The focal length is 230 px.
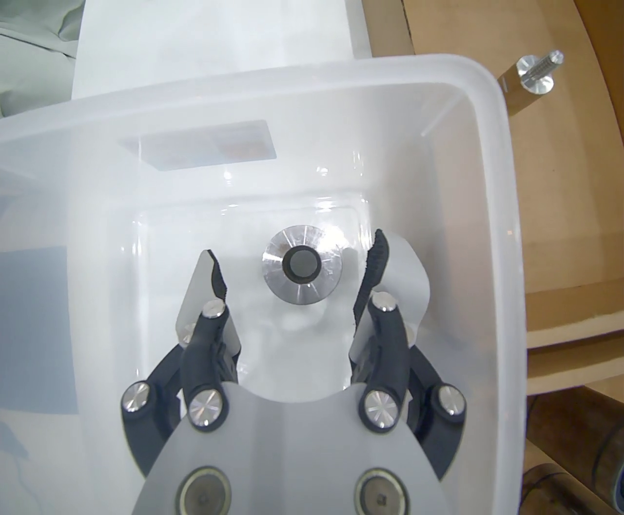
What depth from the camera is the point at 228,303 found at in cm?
16.2

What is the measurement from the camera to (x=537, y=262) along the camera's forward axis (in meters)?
0.152

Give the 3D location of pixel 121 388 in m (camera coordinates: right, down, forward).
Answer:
(-0.130, 0.100, 0.160)

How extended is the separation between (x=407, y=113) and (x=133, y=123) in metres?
0.097

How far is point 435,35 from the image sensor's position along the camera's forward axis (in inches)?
6.41

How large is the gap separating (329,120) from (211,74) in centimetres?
14.5

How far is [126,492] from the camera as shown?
0.510 ft

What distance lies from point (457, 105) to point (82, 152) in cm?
14.1

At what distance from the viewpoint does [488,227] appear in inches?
2.50

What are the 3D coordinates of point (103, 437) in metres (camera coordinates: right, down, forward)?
(-0.147, 0.139, 0.159)

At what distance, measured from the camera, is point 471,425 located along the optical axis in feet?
0.227

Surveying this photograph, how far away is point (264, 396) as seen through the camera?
15.8 cm

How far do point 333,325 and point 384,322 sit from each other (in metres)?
0.085

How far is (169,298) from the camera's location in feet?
0.538

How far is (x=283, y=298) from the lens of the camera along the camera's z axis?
11.1cm

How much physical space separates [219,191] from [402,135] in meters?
0.115

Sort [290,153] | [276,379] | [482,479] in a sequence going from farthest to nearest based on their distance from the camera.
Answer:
[276,379] → [290,153] → [482,479]

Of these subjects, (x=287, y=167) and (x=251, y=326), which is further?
(x=251, y=326)

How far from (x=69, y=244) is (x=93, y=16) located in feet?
0.668

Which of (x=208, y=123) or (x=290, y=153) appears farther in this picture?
(x=290, y=153)

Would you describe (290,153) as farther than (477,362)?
Yes

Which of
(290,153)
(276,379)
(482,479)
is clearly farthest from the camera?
(276,379)

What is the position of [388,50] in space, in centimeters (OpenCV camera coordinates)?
(4.7, -10.9, 12.2)
